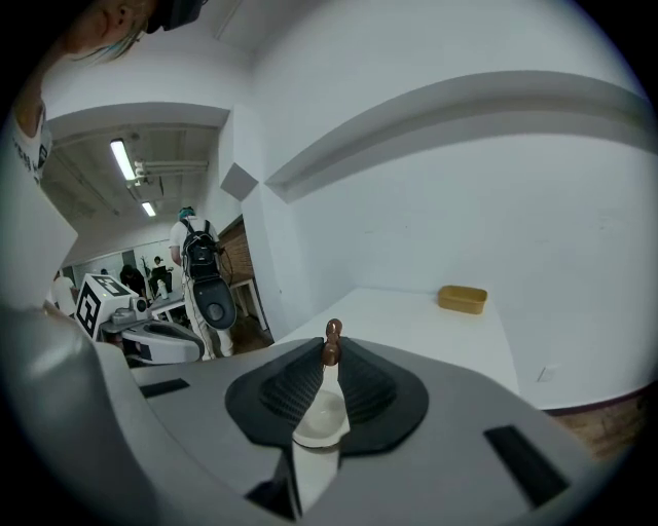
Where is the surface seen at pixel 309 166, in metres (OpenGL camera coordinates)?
(-0.130, 0.589, -0.875)

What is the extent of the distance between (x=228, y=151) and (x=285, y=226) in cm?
71.7

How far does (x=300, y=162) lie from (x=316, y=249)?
53.5 centimetres

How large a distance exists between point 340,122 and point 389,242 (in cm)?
56.2

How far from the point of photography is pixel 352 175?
72.1cm

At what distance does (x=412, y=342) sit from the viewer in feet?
1.203

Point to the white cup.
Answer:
(321, 415)

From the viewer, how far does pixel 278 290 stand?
1067 millimetres

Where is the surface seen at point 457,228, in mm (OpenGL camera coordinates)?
(477, 124, -486)

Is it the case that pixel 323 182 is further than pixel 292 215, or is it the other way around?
pixel 292 215

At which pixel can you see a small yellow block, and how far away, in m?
(462, 300), 0.412 m

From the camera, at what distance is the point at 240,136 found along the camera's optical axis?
31.84 inches

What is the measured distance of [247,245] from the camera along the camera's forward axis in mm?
1887

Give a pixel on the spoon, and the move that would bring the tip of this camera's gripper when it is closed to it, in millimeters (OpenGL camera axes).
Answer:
[334, 332], offset (10, -1, -6)

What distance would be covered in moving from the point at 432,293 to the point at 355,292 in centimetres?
36.7

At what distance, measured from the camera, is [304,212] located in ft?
3.257

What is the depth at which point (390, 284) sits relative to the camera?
0.717 meters

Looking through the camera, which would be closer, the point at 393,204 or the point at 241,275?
the point at 393,204

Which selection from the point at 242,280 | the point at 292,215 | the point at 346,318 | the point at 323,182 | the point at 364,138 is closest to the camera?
the point at 346,318

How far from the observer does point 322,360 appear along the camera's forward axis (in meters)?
0.102
